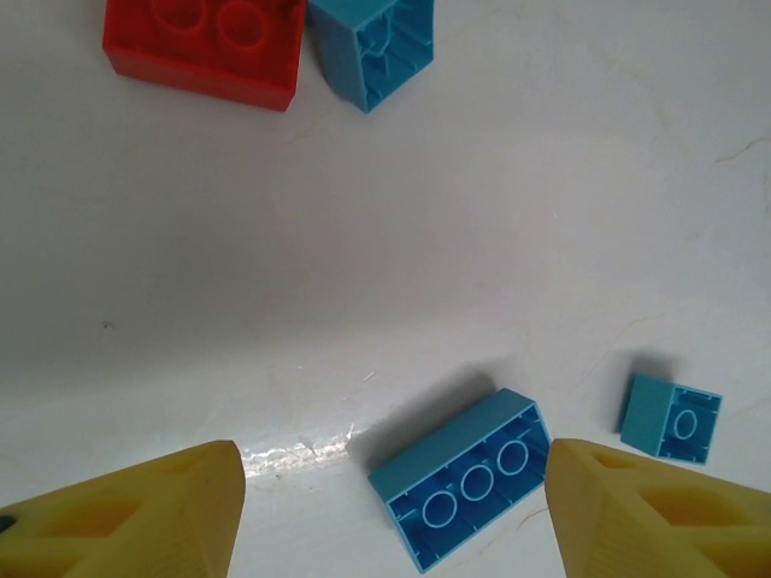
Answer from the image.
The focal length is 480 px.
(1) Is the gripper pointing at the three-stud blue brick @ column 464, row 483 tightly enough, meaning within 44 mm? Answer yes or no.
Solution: no
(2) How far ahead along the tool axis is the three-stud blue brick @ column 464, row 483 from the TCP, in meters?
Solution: 0.051
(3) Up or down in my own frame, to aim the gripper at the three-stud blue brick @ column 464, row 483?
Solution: down
